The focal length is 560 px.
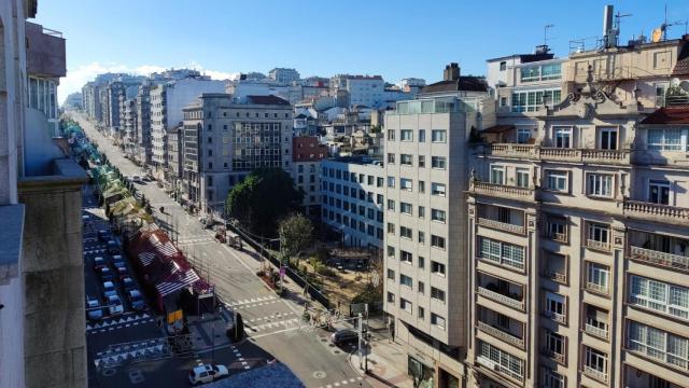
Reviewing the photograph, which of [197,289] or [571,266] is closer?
[571,266]

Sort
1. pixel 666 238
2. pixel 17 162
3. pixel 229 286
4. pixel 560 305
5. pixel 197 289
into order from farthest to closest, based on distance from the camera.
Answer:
pixel 229 286, pixel 197 289, pixel 560 305, pixel 666 238, pixel 17 162

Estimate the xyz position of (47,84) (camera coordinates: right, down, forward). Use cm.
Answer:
(-1200, -442, 2258)

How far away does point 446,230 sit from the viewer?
128 ft

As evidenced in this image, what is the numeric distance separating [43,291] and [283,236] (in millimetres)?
65724

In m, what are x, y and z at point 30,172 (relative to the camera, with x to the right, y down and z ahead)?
(-7.09, -0.47, 12.61)

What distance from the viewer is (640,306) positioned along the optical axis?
27859 mm

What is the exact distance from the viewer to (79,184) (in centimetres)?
989

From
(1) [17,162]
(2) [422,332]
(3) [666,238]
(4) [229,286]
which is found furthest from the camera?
(4) [229,286]

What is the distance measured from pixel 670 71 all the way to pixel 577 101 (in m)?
7.78

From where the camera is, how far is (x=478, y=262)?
3716 centimetres

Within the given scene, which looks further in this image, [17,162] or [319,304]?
[319,304]

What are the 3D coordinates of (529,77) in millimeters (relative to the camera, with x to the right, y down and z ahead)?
(14504, -9176, 43844)

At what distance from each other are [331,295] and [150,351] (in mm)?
23016

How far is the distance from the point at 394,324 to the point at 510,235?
18.0m

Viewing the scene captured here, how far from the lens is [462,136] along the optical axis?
126ft

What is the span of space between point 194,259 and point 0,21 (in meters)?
73.3

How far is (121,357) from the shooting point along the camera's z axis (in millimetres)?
45719

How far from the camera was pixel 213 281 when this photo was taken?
6781cm

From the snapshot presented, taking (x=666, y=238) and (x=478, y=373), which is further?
(x=478, y=373)

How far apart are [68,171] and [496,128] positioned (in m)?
33.0

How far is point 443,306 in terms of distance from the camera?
39844 millimetres

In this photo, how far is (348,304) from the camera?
201ft
